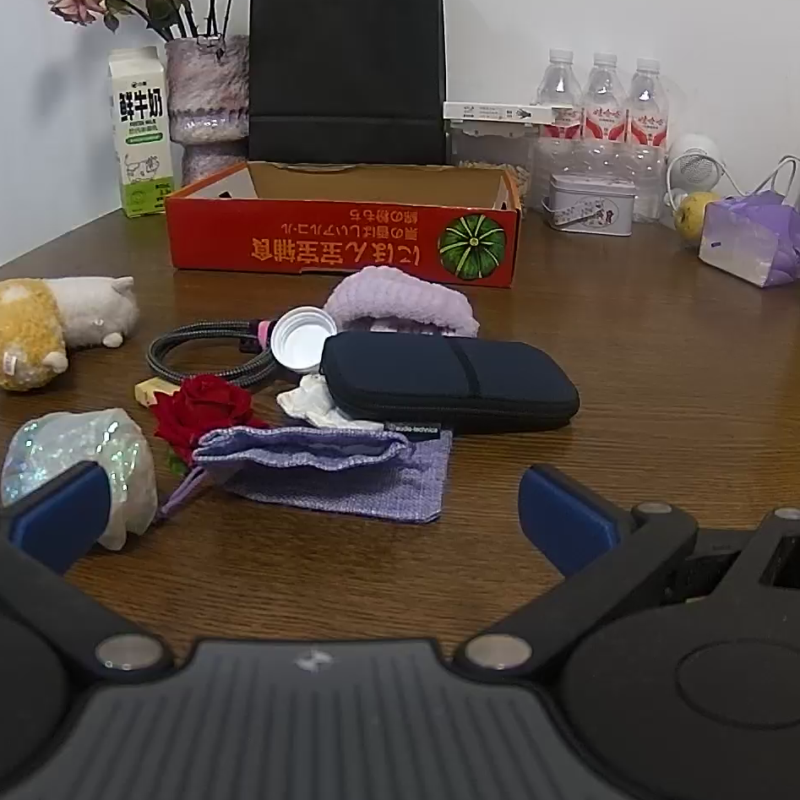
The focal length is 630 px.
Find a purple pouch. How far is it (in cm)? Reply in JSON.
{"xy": [759, 238], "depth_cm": 53.0}
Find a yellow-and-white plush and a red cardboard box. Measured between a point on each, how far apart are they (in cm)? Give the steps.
Yellow-and-white plush: at (30, 322), depth ≈ 37.0 cm
Red cardboard box: at (289, 219), depth ≈ 55.9 cm
Offset across the image ≈ 18.1 cm
Depth offset = 55.9 - 37.0 = 18.9 cm
Distance = √(offset across the image² + depth offset²) = √(18.1² + 18.9²) = 26.2 cm
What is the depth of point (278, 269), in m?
0.58
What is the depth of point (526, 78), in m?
0.79
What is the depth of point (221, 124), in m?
0.81
